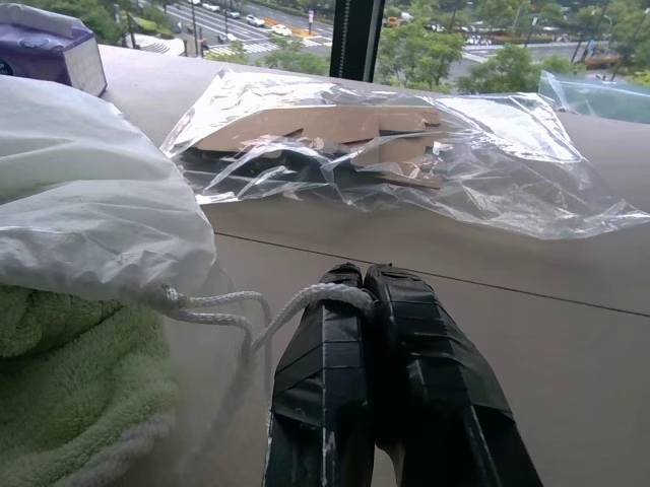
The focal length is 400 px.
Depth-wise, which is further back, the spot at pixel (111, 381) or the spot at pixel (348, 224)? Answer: spot at pixel (348, 224)
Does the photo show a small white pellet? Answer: no
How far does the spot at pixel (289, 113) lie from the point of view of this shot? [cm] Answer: 32
